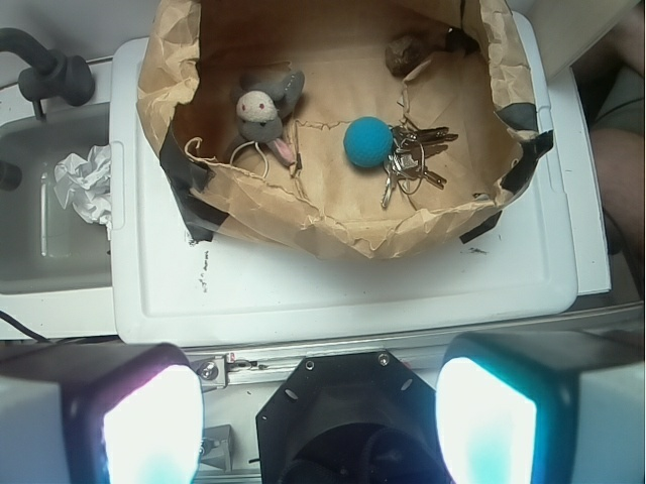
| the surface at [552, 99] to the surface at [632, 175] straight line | 10.7 centimetres |
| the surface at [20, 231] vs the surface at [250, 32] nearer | the surface at [250, 32] |
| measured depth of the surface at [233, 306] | 29.2 centimetres |
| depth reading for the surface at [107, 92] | 33.0 centimetres |
